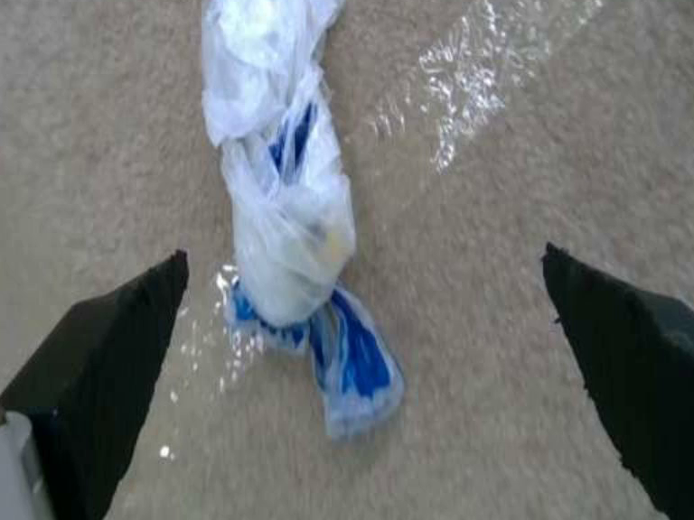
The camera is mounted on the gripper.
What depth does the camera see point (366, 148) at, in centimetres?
23.1 centimetres.
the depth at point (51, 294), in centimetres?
Around 24.6 centimetres.
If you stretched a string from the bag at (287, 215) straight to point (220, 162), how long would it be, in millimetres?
About 63 millimetres.
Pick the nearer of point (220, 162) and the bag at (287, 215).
That would be the bag at (287, 215).
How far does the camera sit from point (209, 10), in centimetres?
21.8 centimetres or so.
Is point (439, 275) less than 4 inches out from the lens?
No
